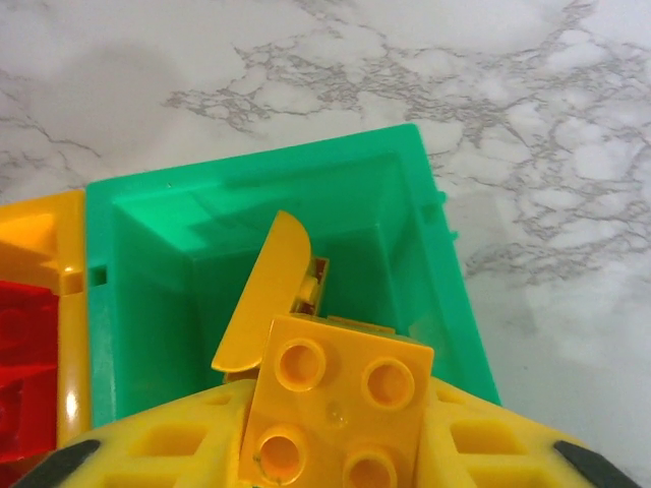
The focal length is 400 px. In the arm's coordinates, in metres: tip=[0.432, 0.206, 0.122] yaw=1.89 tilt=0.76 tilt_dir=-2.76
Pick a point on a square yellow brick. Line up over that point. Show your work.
Square yellow brick: at (341, 407)
Going straight down, the gripper lands at: (327, 401)
Offset right in the picture ≈ 0.003 m
Offset up in the picture ≈ 0.000 m
Picture right, in the arm's axes = (cos(yaw), sin(yaw)) = (cos(1.89), sin(1.89)) = (-0.314, 0.949)
Picture up, in the arm's axes = (-sin(yaw), cos(yaw)) = (-0.949, -0.314)
Move = offset right × picture right + offset up × picture up = 0.003 × (-0.314, 0.949) + 0.000 × (-0.949, -0.314) = (-0.001, 0.003) m
Target = tip + move = (0.432, 0.206) + (-0.001, 0.003) = (0.431, 0.209) m
Distance to move = √((-0.001)² + 0.003²) = 0.003 m
Lined up before the move (within 0.02 m)? 0.003 < 0.02, so yes
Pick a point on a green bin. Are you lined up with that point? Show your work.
Green bin: at (152, 269)
Going straight down, the gripper lands at: (327, 401)
Offset right in the picture ≈ -0.073 m
Offset up in the picture ≈ 0.045 m
Picture right, in the arm's axes = (cos(yaw), sin(yaw)) = (cos(1.89), sin(1.89)) = (-0.314, 0.949)
Picture up, in the arm's axes = (-sin(yaw), cos(yaw)) = (-0.949, -0.314)
Move = offset right × picture right + offset up × picture up = -0.073 × (-0.314, 0.949) + 0.045 × (-0.949, -0.314) = (-0.020, -0.083) m
Target = tip + move = (0.432, 0.206) + (-0.020, -0.083) = (0.412, 0.123) m
Distance to move = √((-0.020)² + (-0.083)²) = 0.085 m
Lined up (within 0.02 m)? 0.085 ≥ 0.02, so no
